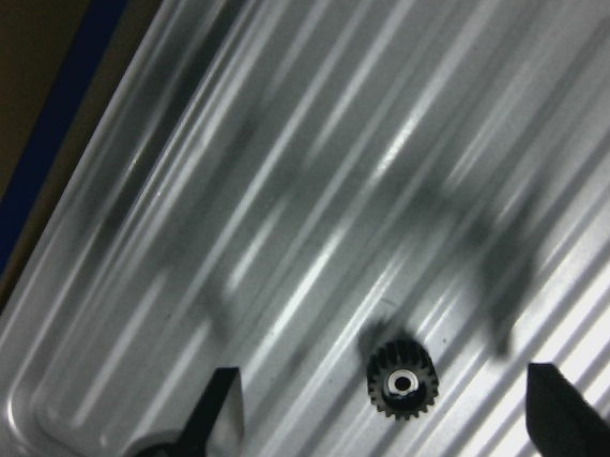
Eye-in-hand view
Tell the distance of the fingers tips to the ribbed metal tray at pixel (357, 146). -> The gap is 3.0 in.
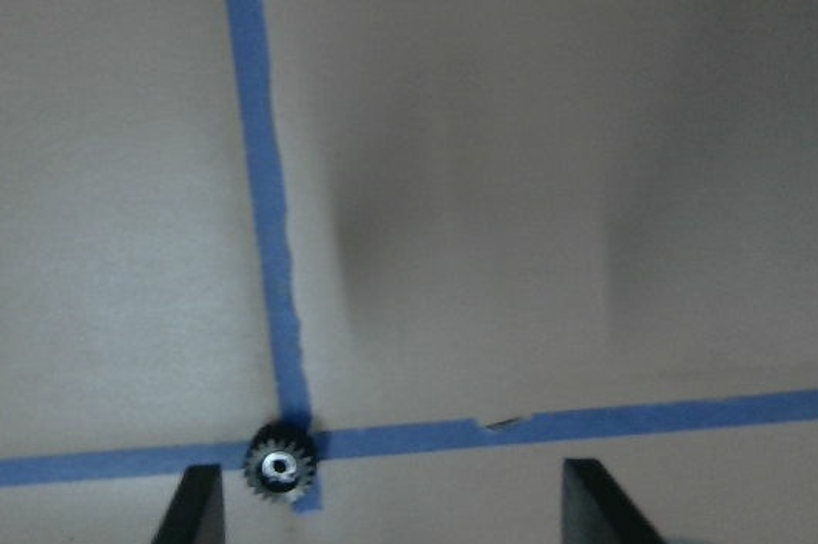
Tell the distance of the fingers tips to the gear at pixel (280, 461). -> The gap is 2.7 in.
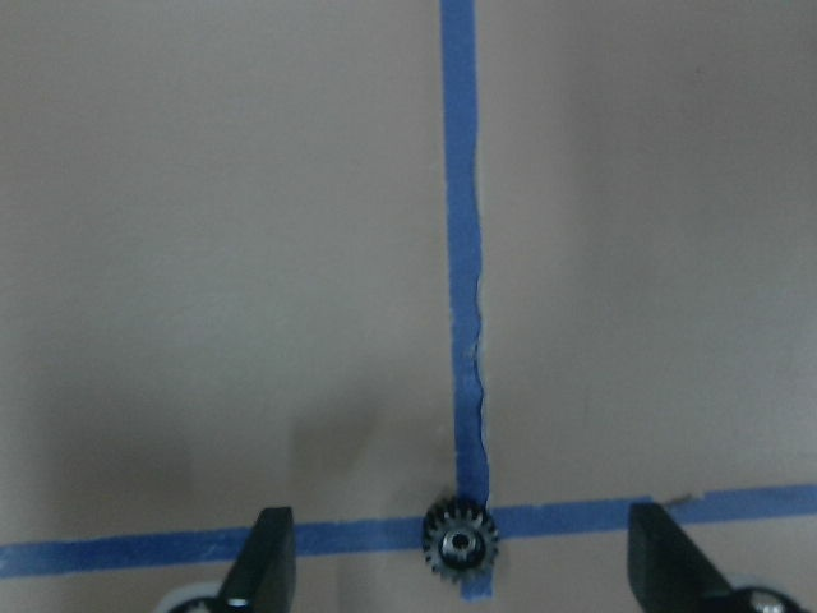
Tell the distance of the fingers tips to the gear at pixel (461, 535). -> The gap is 0.7 in.
